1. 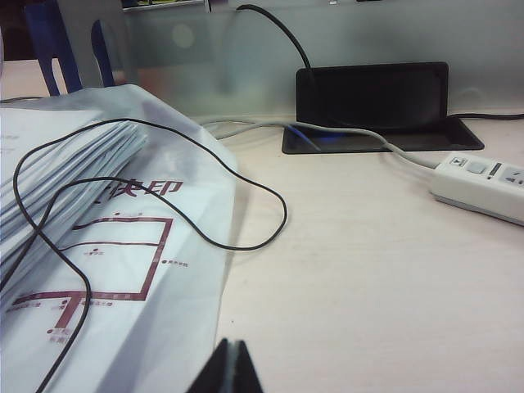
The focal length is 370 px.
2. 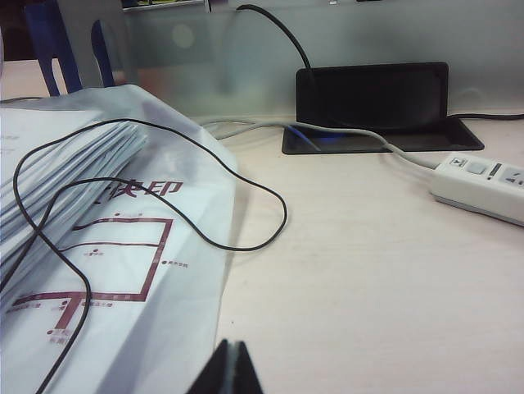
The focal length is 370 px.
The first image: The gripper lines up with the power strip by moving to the right.
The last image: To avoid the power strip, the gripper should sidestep left.
